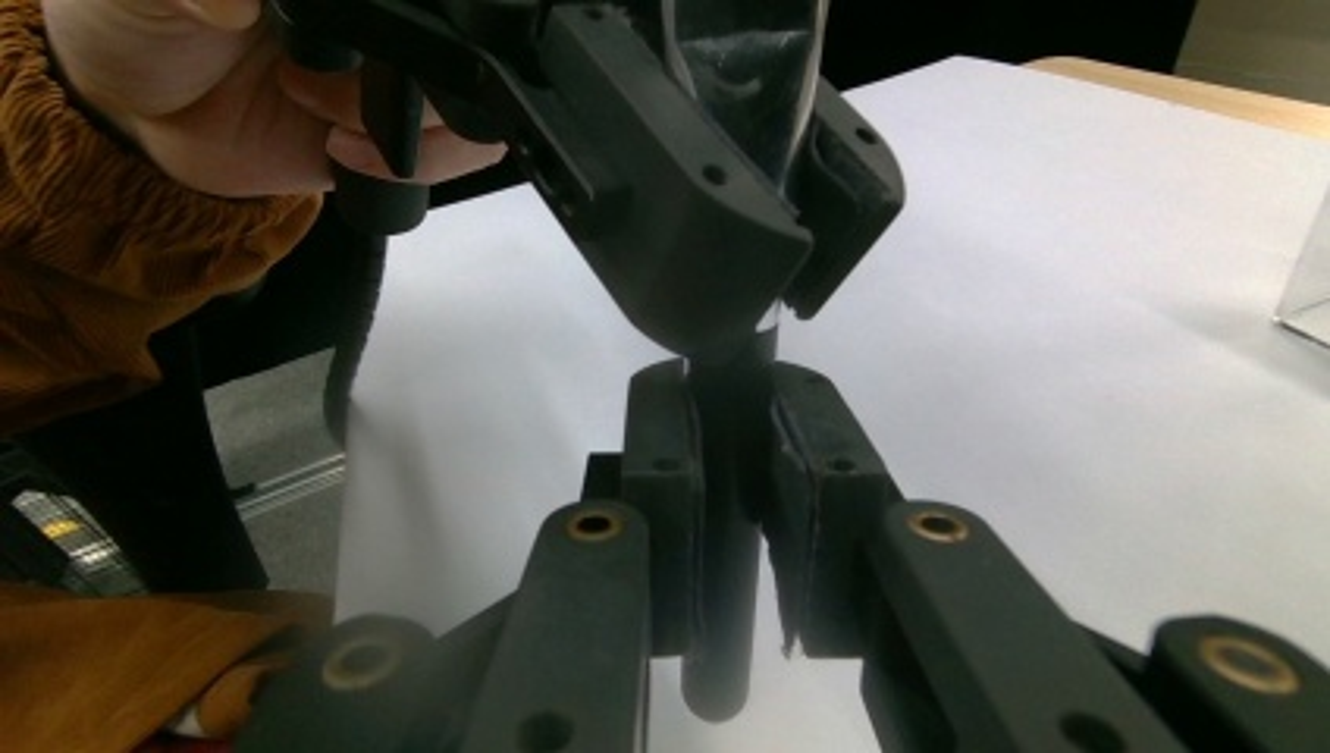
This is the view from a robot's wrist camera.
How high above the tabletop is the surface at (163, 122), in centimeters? Its height is 14.6 cm.
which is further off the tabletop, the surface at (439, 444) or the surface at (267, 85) The surface at (267, 85) is higher.
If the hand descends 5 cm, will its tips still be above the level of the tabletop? Yes
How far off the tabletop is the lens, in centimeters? It's 17.7 cm up.
